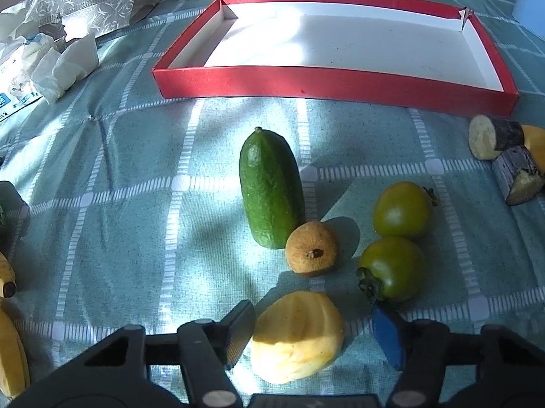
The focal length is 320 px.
<question>Measure how far the peeled yellow fruit located at (x=297, y=339) and the red tray located at (x=334, y=83) are from each other.</question>
<answer>0.187 m</answer>
<question>What is the distance between the yellow chunk located at (x=542, y=148) and the brown round fruit located at (x=312, y=248), measured point to point?</question>
<answer>0.198 m</answer>
<question>Camera-wise, the red tray or the whole cucumber, which is closer?</question>
<answer>The whole cucumber</answer>
